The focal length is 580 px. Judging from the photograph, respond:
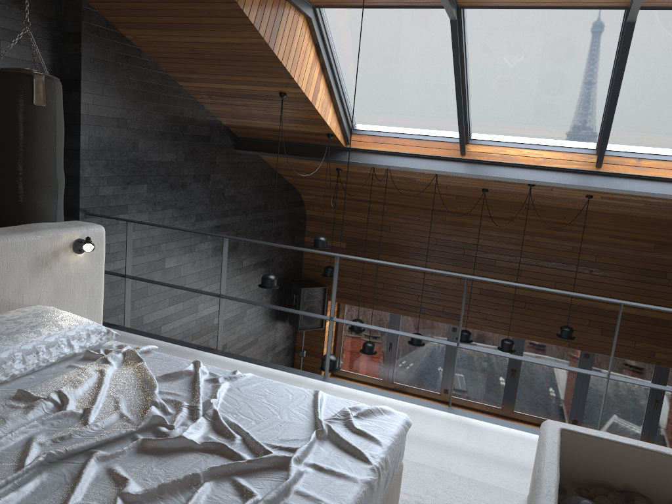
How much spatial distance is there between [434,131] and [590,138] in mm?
1551

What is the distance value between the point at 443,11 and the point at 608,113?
168 cm

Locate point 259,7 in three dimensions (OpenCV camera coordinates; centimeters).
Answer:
(-58, -186, 444)

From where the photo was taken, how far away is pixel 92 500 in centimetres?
165

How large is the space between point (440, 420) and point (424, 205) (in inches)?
184

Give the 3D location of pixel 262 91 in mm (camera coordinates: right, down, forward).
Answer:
(-698, -1520, 5555)

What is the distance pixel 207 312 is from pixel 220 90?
265 centimetres

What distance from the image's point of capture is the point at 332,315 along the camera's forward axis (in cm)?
425

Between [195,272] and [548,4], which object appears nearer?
[548,4]

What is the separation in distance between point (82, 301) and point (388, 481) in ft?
6.67

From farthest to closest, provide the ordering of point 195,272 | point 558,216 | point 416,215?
1. point 416,215
2. point 558,216
3. point 195,272

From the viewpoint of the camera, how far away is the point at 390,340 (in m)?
9.47

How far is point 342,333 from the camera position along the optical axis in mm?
9784

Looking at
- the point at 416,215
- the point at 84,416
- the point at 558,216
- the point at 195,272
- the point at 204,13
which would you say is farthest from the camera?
the point at 416,215

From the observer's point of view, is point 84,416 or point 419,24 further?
point 419,24

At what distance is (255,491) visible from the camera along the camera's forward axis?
1.76 m

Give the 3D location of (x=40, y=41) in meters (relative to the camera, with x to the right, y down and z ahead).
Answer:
(-2.30, -1.63, 4.52)

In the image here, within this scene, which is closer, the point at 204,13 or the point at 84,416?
the point at 84,416

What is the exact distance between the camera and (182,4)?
434 centimetres

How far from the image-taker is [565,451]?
249 cm

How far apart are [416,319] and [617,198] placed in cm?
390

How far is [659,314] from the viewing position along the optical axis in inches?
297

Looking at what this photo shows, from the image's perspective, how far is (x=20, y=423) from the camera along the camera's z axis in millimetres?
2012
